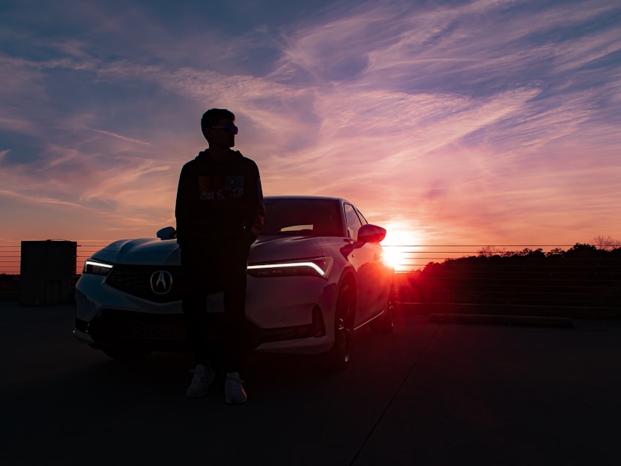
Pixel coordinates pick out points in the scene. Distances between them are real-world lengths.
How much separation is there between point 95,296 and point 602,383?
3.80m

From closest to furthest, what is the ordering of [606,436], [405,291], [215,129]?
1. [606,436]
2. [215,129]
3. [405,291]

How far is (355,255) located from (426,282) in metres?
6.82

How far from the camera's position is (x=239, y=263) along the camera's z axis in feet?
12.3

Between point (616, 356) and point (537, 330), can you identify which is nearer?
point (616, 356)

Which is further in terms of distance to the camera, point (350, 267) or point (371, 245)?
point (371, 245)

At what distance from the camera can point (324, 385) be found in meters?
4.19

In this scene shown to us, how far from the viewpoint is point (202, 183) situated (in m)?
3.82

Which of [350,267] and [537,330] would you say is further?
[537,330]

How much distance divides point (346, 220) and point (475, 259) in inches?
367

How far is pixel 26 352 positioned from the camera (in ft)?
18.7

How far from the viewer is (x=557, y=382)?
449 cm

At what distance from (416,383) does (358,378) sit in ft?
1.44

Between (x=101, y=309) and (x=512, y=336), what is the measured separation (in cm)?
533

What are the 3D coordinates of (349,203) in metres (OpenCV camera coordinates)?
(0.42, -0.32, 6.41)

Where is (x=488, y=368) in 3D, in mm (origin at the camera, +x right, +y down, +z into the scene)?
(1520, 1151, 5081)

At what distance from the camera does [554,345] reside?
673 cm

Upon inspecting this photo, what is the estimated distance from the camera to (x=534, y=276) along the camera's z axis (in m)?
12.9

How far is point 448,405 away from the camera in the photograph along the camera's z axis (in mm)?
3645

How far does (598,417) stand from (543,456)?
3.15 ft

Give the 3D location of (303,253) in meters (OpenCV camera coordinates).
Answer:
(-0.05, 0.15, 4.26)

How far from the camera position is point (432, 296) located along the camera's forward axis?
15.0m

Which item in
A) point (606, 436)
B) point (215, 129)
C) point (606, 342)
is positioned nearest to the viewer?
point (606, 436)
